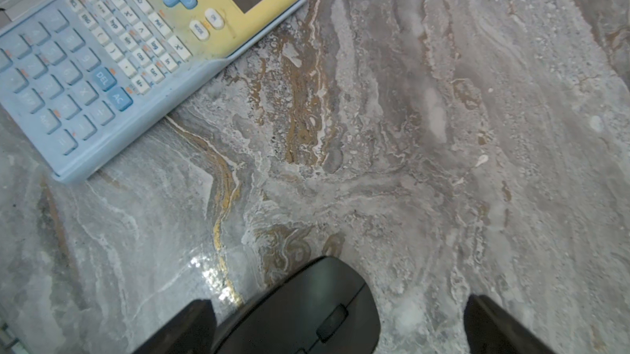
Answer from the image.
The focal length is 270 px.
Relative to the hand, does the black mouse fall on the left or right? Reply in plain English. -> The black mouse is positioned to the gripper's left.
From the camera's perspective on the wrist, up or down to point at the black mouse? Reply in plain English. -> The gripper, to aim squarely at the black mouse, must move in the image down.
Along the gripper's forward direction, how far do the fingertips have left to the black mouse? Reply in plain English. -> The remaining forward travel before the fingers are even with the black mouse is 0.012 metres.
